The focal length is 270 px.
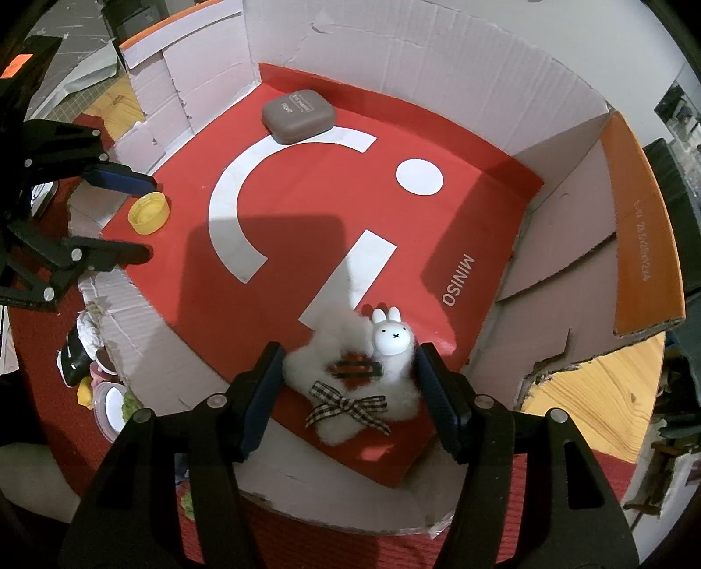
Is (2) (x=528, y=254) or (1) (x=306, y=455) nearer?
(1) (x=306, y=455)

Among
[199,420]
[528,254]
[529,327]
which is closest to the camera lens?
[199,420]

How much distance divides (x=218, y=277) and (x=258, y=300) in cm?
2.7

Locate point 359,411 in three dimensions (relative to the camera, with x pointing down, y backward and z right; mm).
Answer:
(46, -93, 6)

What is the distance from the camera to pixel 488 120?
0.399 ft

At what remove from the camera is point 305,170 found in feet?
0.516

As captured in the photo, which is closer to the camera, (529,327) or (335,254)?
(529,327)

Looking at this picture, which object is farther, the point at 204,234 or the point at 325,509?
the point at 204,234

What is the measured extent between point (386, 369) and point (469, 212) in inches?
4.21

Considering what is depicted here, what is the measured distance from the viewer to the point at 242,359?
0.392 feet

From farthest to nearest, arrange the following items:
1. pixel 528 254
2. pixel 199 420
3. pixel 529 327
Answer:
pixel 528 254 > pixel 529 327 > pixel 199 420

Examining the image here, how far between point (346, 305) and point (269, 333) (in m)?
0.039

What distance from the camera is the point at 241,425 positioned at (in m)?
0.067

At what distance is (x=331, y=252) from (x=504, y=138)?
0.129 metres

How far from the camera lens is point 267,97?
18.3 centimetres

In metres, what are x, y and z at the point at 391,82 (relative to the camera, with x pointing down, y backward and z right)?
(-0.129, -0.132, 0.030)

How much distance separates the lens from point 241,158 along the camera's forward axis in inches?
6.37

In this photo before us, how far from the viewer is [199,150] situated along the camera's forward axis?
0.166 m

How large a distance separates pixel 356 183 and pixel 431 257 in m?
0.062

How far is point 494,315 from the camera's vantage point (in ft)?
0.422

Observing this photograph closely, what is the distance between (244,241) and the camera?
14.1cm

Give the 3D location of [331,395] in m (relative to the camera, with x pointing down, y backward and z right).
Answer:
(0.041, -0.097, -0.005)

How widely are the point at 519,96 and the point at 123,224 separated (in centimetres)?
26.4
